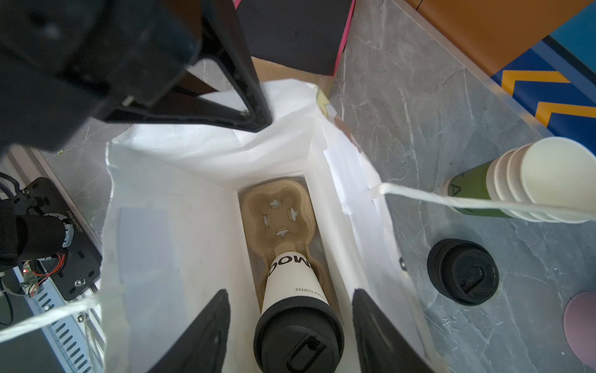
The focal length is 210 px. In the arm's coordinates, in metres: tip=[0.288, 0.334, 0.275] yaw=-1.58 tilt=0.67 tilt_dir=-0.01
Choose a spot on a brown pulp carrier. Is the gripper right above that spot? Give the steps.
Brown pulp carrier: at (277, 216)
Going straight down, the gripper lands at: (292, 253)
Error right in the picture: about -0.024 m
Error up in the picture: about 0.051 m
Picture right, in the arm's axes = (cos(yaw), sin(yaw)) = (cos(-1.58), sin(-1.58)) = (-0.009, -1.000)
Picture up, in the arm's axes = (-sin(yaw), cos(yaw)) = (1.000, -0.009)
Move = error right * picture right + error up * picture up = -0.024 * (-0.009, -1.000) + 0.051 * (1.000, -0.009) = (0.051, 0.024) m
Target = tip + move = (0.288, 0.334) + (0.051, 0.024) = (0.339, 0.358) m
Length of the move = sqrt(0.051^2 + 0.024^2) = 0.056 m
Lined up (within 0.02 m)? 0.056 >= 0.02, so no
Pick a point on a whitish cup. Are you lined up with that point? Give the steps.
Whitish cup: at (296, 284)
Going straight down, the gripper lands at: (292, 253)
Error right in the picture: about 0.004 m
Error up in the picture: about -0.023 m
Picture right, in the arm's axes = (cos(yaw), sin(yaw)) = (cos(-1.58), sin(-1.58)) = (-0.009, -1.000)
Picture up, in the arm's axes = (-sin(yaw), cos(yaw)) = (1.000, -0.009)
Move = error right * picture right + error up * picture up = 0.004 * (-0.009, -1.000) + (-0.023) * (1.000, -0.009) = (-0.023, -0.004) m
Target = tip + move = (0.288, 0.334) + (-0.023, -0.004) = (0.265, 0.330) m
Length of the move = sqrt((-0.023)^2 + (-0.004)^2) = 0.023 m
Lined up (within 0.02 m)? 0.023 >= 0.02, so no
